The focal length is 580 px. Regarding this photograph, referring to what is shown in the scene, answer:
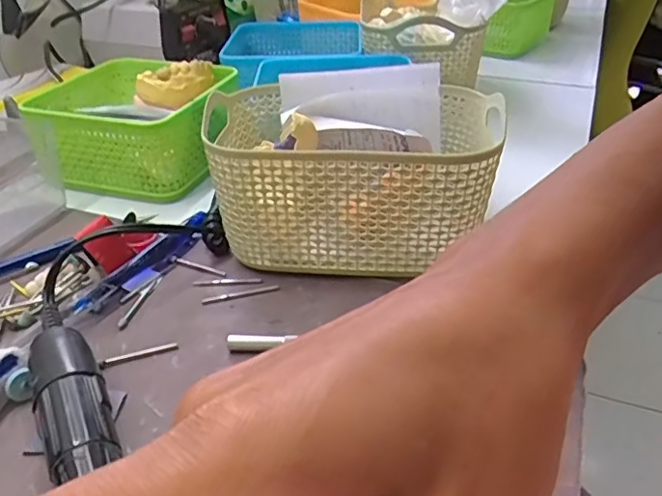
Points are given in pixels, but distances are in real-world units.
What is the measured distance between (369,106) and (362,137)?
2.1 cm

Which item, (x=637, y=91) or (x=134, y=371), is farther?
(x=637, y=91)

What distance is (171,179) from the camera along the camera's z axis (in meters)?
0.43

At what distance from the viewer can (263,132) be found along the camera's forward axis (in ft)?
1.33

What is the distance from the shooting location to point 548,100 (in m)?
0.64

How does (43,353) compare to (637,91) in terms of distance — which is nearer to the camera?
(43,353)

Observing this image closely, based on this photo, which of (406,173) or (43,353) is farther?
(406,173)

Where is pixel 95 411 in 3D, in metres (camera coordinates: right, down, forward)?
(-0.096, 0.066, 0.236)

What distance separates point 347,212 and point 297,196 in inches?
1.12

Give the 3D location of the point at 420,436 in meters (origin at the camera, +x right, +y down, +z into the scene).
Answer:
(0.017, 0.036, 0.110)

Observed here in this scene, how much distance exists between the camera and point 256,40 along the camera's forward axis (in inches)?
24.66

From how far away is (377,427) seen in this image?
0.350ft

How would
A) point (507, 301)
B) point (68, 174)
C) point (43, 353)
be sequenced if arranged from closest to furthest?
point (507, 301) < point (43, 353) < point (68, 174)

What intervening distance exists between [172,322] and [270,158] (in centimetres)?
10.3

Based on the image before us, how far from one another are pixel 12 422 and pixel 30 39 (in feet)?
1.77

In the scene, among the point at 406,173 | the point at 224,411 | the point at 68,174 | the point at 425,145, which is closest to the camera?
the point at 224,411

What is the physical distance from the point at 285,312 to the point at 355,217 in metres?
0.07

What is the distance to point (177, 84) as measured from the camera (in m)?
0.46

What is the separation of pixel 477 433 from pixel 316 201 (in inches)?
8.35

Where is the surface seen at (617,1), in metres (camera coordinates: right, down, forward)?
(0.561, -0.483, 1.141)

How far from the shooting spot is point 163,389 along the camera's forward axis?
10.88 inches

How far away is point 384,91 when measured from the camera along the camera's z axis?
378mm

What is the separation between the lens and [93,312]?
32.6 centimetres
